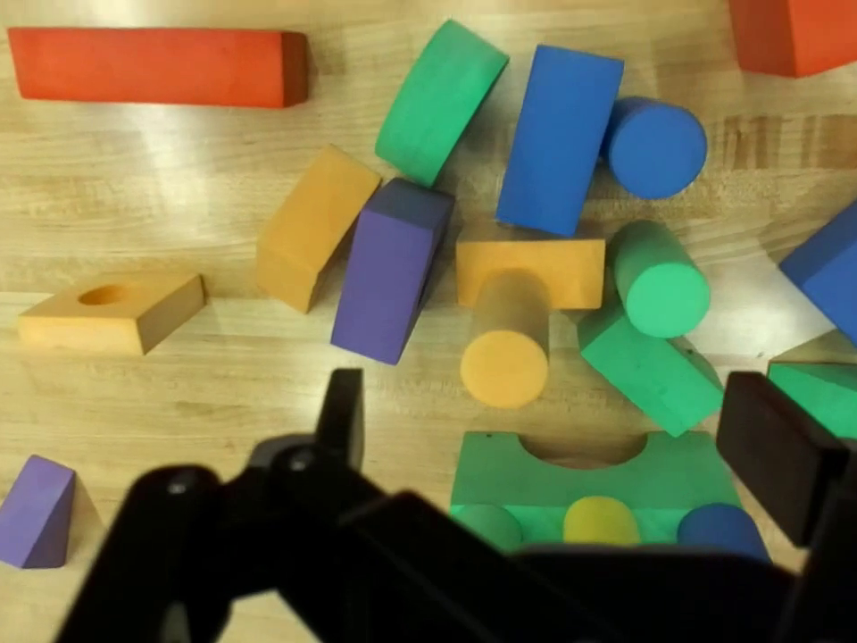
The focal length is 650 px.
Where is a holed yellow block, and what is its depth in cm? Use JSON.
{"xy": [120, 311], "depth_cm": 35.8}
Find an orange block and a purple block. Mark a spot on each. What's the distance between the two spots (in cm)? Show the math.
Orange block: pixel (234, 68), depth ≈ 32.7 cm
Purple block: pixel (405, 215), depth ≈ 31.1 cm
Offset in the image plane ≈ 11.5 cm
Depth offset = 32.7 - 31.1 = 1.6 cm
Total distance = √(offset in the image plane² + depth offset²) = √(11.5² + 1.6²) = 11.6 cm
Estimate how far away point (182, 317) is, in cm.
39.6
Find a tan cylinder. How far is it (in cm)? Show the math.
Position in the image: (504, 367)
Opposite edges: (470, 338), (547, 340)
Span in the image = √((547 - 470)² + (340 - 338)²) = 77 px
Physical span ≈ 3.2 cm
Depth = focal length · physical span / span in the image = 650 · 3.2 / 77 = 27.0 cm
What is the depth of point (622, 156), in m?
0.273
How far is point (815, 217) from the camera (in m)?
0.341
